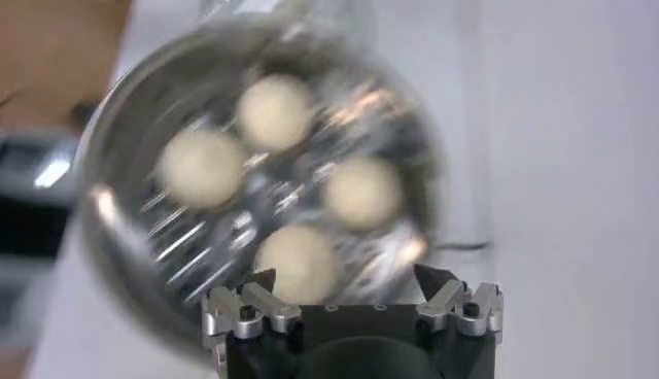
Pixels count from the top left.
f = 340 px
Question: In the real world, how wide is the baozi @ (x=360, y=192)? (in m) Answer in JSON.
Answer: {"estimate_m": 0.070}

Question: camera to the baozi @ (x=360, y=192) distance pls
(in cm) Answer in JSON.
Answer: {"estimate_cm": 32.2}

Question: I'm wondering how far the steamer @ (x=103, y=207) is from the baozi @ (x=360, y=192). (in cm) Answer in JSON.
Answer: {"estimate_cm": 21.9}

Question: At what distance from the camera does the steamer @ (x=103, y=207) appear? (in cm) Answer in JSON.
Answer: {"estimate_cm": 27.3}

